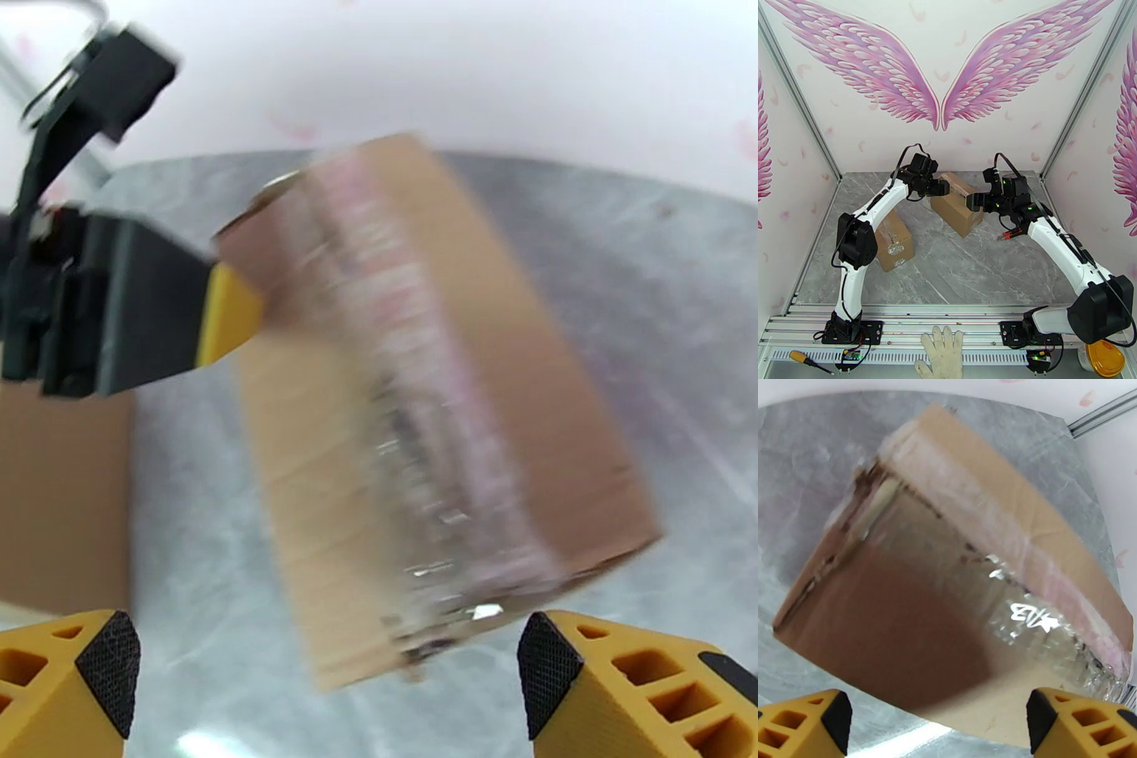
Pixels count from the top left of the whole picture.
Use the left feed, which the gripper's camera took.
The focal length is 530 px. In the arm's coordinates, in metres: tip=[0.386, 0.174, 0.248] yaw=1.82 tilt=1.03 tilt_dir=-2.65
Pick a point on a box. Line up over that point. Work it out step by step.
Box: pixel (434, 423)
Going straight down, the gripper lands at: (418, 641)
Error right in the image ≈ 0.011 m
Error up in the image ≈ 0.069 m
Image right, in the arm's axes = (cos(yaw), sin(yaw)) = (cos(1.82), sin(1.82)) = (-0.247, 0.969)
Image up, in the arm's axes = (-sin(yaw), cos(yaw)) = (-0.969, -0.247)
Move = error right * image right + error up * image up = 0.011 * (-0.247, 0.969) + 0.069 * (-0.969, -0.247) = (-0.070, -0.006) m
New position = tip + move = (0.386, 0.174) + (-0.070, -0.006) = (0.316, 0.168) m
Length of the move = sqrt((-0.070)^2 + (-0.006)^2) = 0.070 m
Lined up before the move (within 0.02 m)? 0.070 >= 0.02, so no
